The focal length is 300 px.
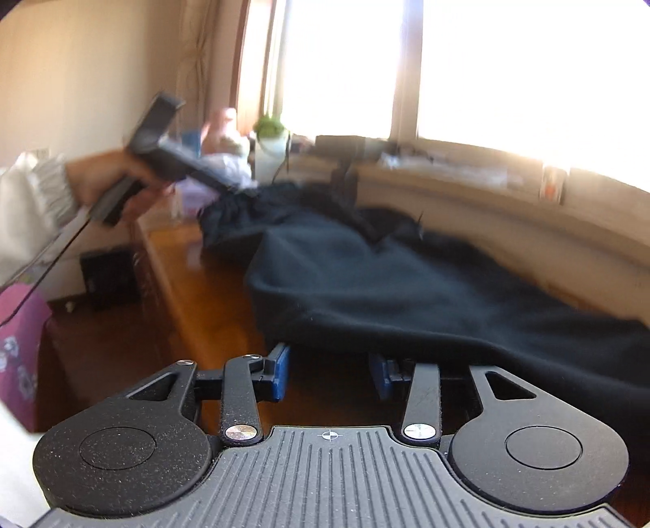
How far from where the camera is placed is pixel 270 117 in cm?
66.5

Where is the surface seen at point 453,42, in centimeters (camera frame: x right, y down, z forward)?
(25.8, -49.6, 47.5)

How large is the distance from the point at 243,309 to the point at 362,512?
23.0cm

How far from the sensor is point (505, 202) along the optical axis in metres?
0.366

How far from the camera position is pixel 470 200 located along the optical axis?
41.1 centimetres

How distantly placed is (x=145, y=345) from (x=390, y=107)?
4.926 feet

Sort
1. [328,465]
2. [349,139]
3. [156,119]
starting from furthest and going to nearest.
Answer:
1. [349,139]
2. [156,119]
3. [328,465]

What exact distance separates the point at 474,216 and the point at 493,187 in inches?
2.47

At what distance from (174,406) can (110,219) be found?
0.344m

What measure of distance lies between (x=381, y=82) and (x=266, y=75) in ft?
1.973

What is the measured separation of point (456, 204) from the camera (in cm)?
45.4

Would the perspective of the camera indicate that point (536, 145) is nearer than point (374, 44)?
Yes

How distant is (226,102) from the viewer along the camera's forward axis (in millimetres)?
1071

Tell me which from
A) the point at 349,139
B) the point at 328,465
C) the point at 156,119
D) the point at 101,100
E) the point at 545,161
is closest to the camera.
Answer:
the point at 328,465

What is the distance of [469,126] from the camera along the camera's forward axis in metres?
0.518

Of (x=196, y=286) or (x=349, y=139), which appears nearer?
(x=196, y=286)

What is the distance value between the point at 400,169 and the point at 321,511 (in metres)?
0.524

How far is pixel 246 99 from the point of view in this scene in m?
1.034

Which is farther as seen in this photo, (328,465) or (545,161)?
(545,161)

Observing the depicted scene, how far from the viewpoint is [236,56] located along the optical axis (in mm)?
968

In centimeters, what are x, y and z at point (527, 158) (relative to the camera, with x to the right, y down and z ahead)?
(34.4, -20.5, 43.1)

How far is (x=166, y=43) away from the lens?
3.812 feet

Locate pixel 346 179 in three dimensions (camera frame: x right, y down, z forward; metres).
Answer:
(0.025, -0.179, 0.557)
